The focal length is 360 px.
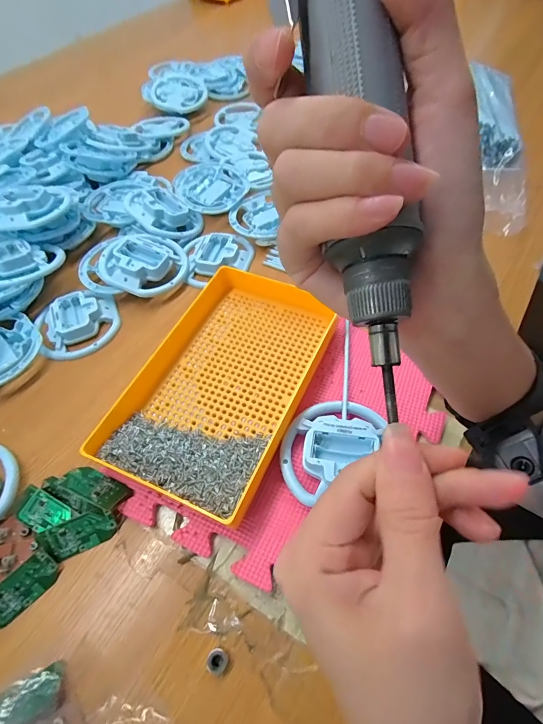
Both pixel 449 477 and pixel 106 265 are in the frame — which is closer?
pixel 449 477

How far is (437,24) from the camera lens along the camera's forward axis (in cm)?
11.7

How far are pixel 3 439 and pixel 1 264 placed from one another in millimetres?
205

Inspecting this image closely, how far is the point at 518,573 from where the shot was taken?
261mm

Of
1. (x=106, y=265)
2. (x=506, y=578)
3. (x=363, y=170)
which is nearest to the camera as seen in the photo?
(x=363, y=170)

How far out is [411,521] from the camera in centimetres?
10.9

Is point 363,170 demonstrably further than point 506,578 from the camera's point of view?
No

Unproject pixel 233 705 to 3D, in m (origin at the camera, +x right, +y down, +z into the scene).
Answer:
(-0.025, 0.234, 0.230)

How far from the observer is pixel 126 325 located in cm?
44.3

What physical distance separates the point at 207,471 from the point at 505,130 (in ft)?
2.146

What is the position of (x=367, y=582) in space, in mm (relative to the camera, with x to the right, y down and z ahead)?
(32, 74, 114)

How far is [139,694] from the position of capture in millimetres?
238

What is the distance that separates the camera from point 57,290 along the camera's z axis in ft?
1.622

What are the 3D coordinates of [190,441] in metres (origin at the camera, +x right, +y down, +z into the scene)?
(-0.071, 0.074, 0.321)

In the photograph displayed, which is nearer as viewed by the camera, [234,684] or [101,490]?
[234,684]

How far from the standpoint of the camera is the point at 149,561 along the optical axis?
28.9cm

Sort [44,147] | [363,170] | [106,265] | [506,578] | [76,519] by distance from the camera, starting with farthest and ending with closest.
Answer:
1. [44,147]
2. [106,265]
3. [76,519]
4. [506,578]
5. [363,170]

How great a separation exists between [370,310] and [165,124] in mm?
731

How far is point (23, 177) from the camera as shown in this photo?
1.838 feet

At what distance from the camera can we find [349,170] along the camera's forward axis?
11.0 cm

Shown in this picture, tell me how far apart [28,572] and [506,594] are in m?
0.372

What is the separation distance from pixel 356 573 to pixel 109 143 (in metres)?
0.702

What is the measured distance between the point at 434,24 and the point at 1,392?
18.25 inches
